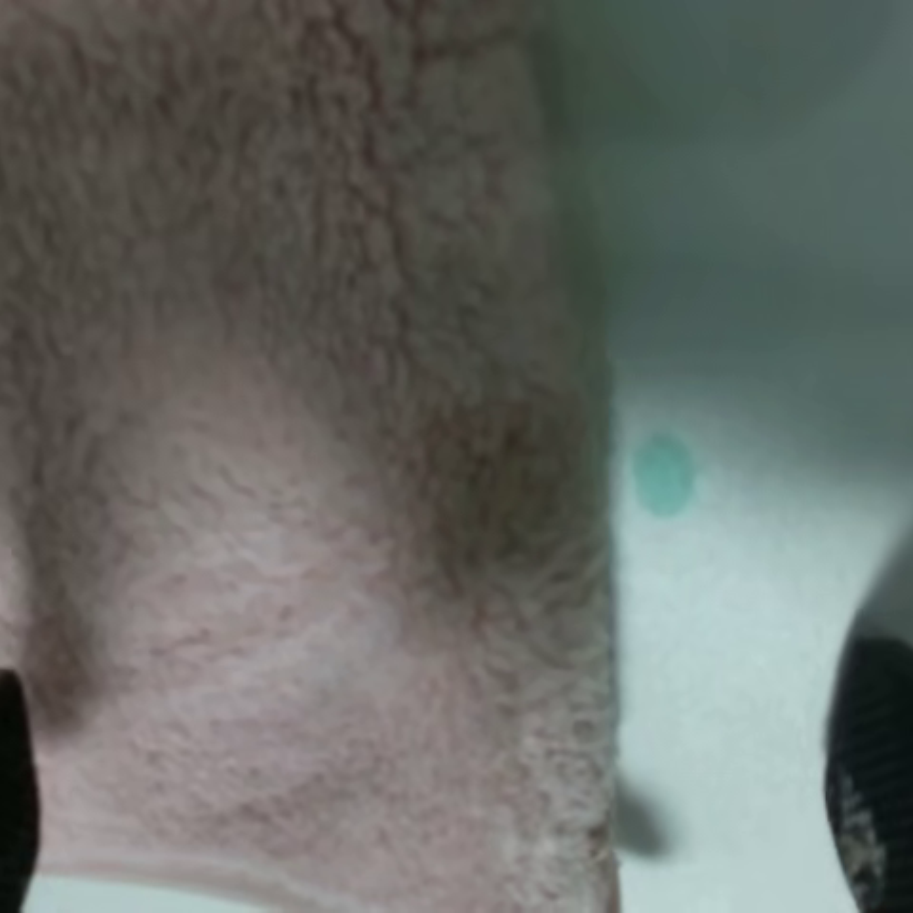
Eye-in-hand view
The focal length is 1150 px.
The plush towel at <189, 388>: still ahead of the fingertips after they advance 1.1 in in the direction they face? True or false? false
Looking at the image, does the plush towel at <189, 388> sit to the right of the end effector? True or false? false
